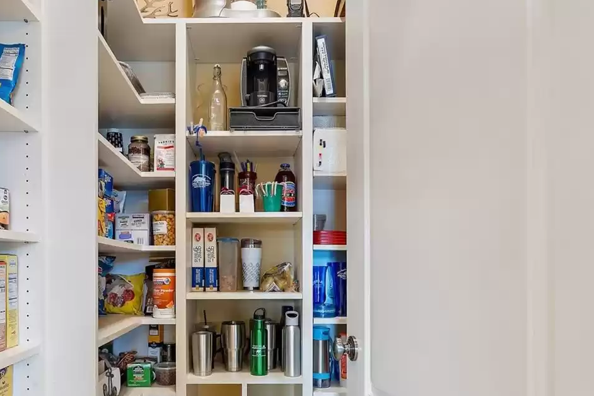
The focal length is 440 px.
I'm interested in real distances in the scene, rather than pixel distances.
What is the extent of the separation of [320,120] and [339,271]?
707mm

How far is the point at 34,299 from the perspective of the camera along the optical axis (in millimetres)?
1022

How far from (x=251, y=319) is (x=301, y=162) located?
78 centimetres

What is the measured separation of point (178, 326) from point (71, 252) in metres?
0.75

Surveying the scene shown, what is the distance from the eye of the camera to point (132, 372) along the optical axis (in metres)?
1.71

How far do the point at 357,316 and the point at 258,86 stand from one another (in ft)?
3.97

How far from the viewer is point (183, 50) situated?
185cm

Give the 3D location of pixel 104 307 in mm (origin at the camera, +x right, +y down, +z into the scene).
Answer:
(-806, 456, 1705)

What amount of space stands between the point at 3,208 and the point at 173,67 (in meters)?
1.35

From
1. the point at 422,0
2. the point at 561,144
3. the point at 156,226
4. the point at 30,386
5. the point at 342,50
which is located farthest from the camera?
the point at 342,50

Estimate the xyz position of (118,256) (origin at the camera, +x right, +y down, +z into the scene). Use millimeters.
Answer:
(-838, 276, 1942)

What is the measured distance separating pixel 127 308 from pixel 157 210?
443 mm

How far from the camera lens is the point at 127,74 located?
1675 millimetres

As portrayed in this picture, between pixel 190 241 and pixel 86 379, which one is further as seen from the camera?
pixel 190 241

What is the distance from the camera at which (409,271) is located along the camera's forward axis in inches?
32.6

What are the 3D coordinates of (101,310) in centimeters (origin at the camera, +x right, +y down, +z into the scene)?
(-79, 45, 164)

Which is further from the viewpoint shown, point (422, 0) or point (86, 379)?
point (86, 379)

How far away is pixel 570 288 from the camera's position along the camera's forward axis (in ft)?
1.71

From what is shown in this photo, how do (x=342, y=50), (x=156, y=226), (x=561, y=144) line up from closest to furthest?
(x=561, y=144) < (x=156, y=226) < (x=342, y=50)

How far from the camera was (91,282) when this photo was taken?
3.48ft

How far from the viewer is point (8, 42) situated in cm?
108

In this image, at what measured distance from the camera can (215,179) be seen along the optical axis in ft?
6.51

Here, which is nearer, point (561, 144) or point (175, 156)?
point (561, 144)
